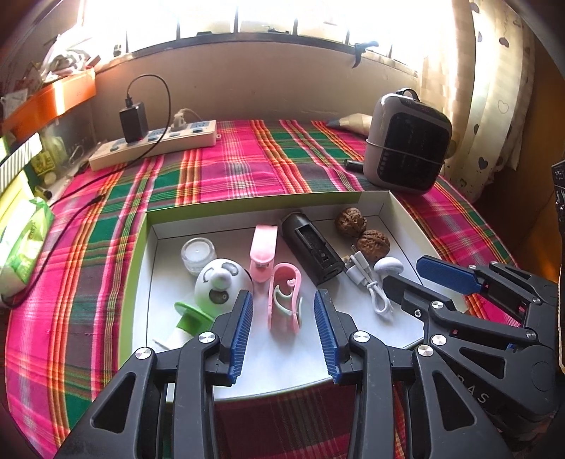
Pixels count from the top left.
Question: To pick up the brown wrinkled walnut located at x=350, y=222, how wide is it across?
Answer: I'd say 2.7 centimeters.

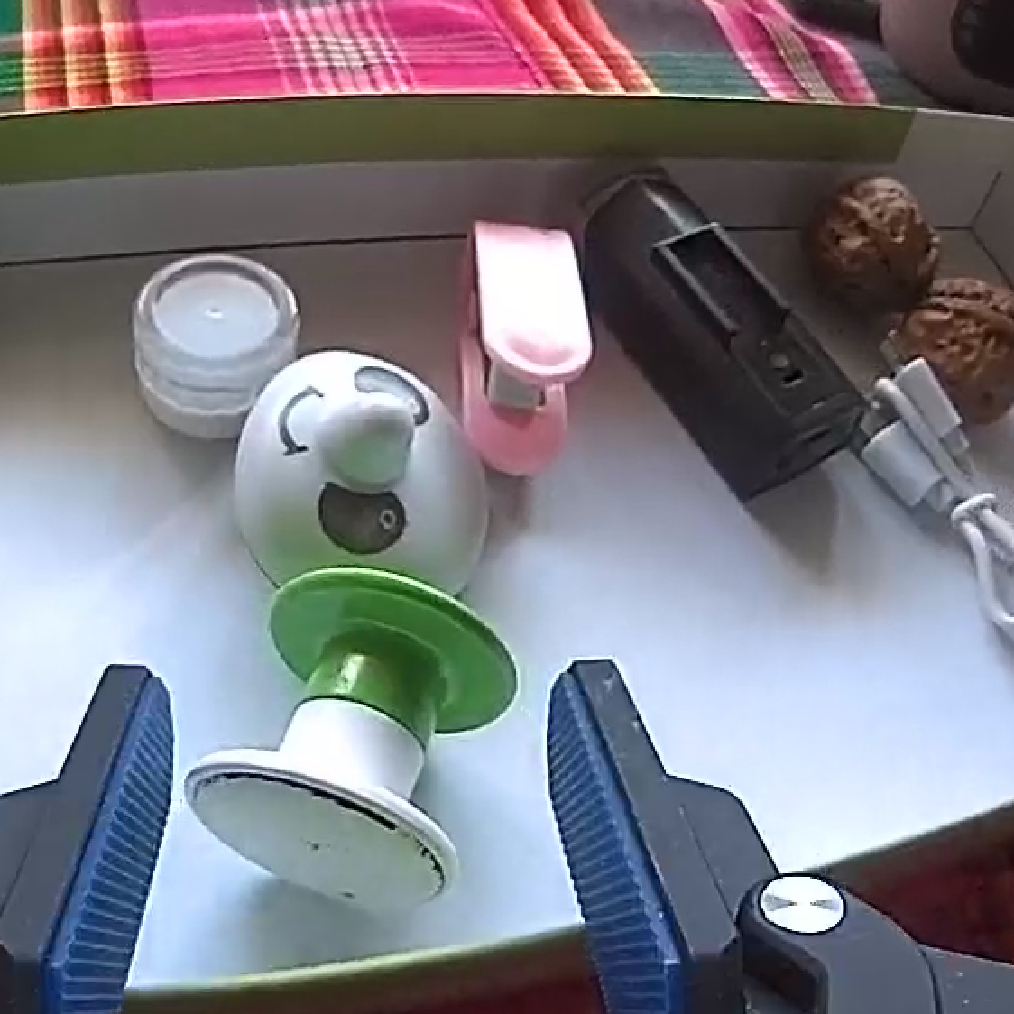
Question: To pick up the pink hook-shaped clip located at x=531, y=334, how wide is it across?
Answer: I'd say 2.1 centimeters.

